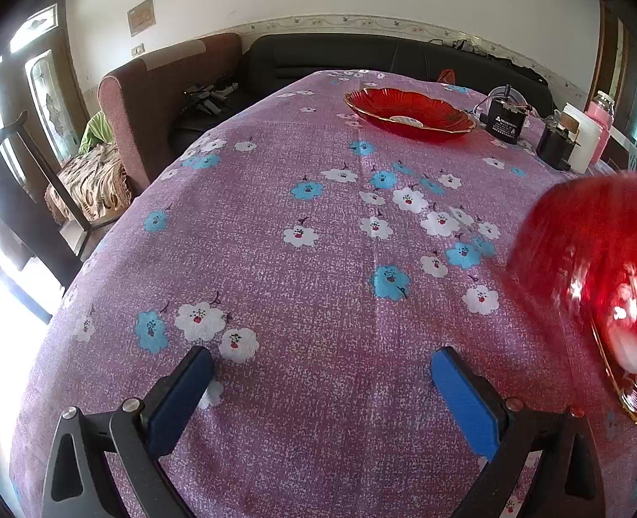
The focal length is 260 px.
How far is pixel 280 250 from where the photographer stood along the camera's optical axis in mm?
151

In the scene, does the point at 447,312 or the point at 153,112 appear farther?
the point at 153,112

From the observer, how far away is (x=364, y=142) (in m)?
0.24

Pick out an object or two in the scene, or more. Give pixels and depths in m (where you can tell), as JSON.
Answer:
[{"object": "blurred red bowl", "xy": [594, 265]}, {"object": "armchair", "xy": [154, 101], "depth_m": 0.822}, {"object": "purple flowered cloth", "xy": [323, 249], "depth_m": 0.152}, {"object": "red plate", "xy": [408, 112], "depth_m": 0.306}]

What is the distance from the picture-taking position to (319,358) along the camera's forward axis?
0.11m

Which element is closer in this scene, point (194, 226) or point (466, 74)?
point (194, 226)

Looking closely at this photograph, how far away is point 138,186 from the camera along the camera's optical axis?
3.453 feet

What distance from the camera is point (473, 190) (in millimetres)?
191

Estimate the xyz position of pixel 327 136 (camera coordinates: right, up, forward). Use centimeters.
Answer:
(0.9, 12.5, 24.4)

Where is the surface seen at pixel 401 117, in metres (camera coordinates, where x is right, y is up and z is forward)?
(0.109, 0.190, 0.298)

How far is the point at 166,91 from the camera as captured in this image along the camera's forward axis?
85.1 cm

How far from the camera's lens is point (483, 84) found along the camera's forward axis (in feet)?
3.01

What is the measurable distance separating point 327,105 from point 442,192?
21.8cm

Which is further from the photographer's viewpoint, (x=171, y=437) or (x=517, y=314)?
(x=517, y=314)

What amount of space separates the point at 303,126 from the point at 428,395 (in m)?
0.27

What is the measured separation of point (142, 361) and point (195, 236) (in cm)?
8.6

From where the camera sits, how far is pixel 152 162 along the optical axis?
0.98 meters

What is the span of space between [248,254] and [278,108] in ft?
0.83
